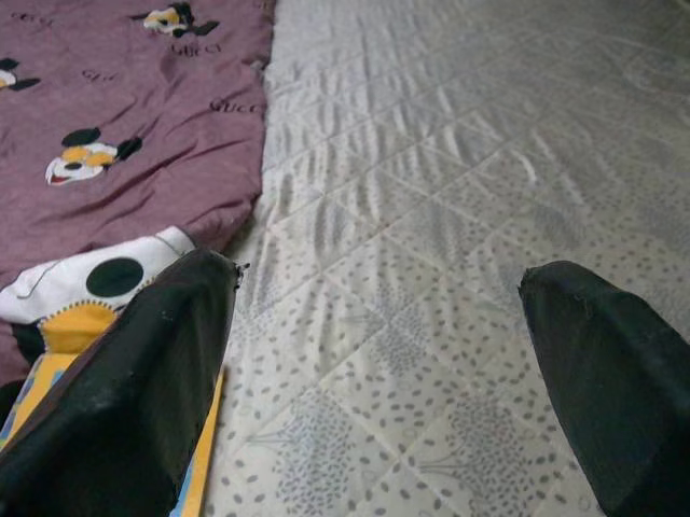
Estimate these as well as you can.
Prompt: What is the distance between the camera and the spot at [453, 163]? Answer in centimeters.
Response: approximately 64.8 cm

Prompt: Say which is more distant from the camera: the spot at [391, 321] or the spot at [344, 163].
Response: the spot at [344, 163]

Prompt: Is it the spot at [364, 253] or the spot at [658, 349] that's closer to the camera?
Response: the spot at [658, 349]

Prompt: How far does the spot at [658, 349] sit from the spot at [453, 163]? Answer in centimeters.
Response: approximately 61.3 cm

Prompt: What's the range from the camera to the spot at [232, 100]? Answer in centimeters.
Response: approximately 71.7 cm

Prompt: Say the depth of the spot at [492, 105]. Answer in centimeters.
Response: approximately 76.9 cm

